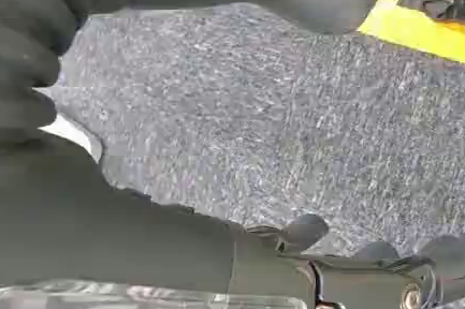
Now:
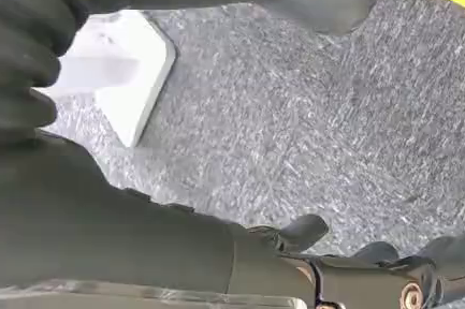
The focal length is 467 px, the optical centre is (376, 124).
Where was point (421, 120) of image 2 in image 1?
[379, 163]
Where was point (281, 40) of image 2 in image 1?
[218, 111]
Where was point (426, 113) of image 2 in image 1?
[383, 154]
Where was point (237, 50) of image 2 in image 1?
[171, 131]
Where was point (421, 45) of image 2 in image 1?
[364, 88]
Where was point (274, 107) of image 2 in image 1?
[221, 182]
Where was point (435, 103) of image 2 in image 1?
[389, 143]
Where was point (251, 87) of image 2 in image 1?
[193, 165]
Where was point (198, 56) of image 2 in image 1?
[127, 145]
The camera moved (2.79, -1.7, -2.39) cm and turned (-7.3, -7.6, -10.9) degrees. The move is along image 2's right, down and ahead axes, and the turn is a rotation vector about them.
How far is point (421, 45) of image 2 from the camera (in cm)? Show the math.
Match in image 1: (364, 88)
Lens distortion: small
Without the rotation = (364, 88) rotated by (7.3, 7.6, 10.9) degrees = (439, 31)
Parallax in x = 439 - 421 = 18 px
Pixels from centre = 439 - 376 = 63 px
Depth = (focal length * move right - pixels from centre * move ahead) / parallax = (467 * 2.79 - 63 * (-2.39)) / 18 = (1302.93 - (-150.57)) / 18 = 1453.5 / 18 = 80.8 cm
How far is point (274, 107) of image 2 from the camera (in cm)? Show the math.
Match in image 1: (221, 182)
Lens distortion: small
Without the rotation = (221, 182) rotated by (7.3, 7.6, 10.9) degrees = (285, 98)
Parallax in x = 285 - 274 = 11 px
Pixels from centre = 285 - 376 = -91 px
Depth = (focal length * move right - pixels from centre * move ahead) / parallax = (467 * 2.79 - (-91) * (-2.39)) / 11 = (1302.93 - 217.49) / 11 = 1085.44 / 11 = 98.7 cm
